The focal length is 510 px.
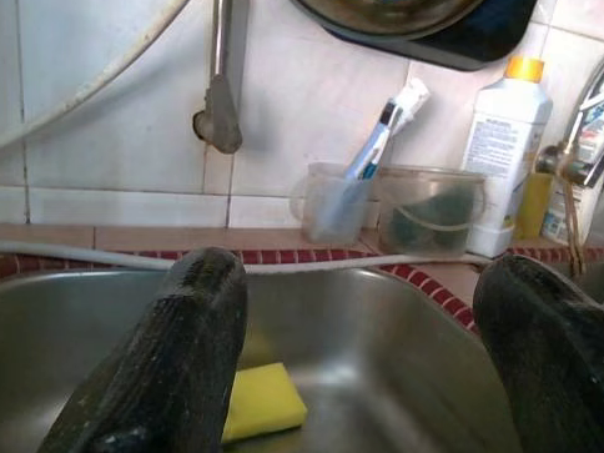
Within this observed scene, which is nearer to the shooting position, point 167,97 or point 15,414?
point 15,414

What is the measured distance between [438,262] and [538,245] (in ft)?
0.688

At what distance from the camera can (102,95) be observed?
18.36 inches

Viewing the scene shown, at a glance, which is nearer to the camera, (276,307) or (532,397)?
(532,397)

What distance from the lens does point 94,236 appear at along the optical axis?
0.481m

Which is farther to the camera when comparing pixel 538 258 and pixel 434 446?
pixel 538 258

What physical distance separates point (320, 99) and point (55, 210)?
0.287 m

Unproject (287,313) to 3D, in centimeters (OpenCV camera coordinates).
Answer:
(-1.4, 9.0, 51.4)

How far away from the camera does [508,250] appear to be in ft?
2.060

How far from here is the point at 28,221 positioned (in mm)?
481

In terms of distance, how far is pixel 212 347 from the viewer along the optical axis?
7.6 cm

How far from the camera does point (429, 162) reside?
24.63 inches

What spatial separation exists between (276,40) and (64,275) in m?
0.296

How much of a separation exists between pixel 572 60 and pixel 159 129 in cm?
53.6

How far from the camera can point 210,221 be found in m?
0.546

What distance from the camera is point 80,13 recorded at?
440 mm

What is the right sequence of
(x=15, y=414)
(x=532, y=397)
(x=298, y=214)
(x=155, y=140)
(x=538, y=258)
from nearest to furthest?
1. (x=532, y=397)
2. (x=15, y=414)
3. (x=155, y=140)
4. (x=298, y=214)
5. (x=538, y=258)

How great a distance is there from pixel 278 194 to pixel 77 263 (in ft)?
0.730

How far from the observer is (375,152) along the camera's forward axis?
509 mm

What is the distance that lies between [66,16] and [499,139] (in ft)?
1.455

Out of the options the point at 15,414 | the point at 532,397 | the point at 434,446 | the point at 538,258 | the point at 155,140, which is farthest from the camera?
the point at 538,258

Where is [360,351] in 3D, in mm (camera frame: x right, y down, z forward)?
(63, 136, 539)

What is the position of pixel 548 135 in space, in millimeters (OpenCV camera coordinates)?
(342, -127, 679)
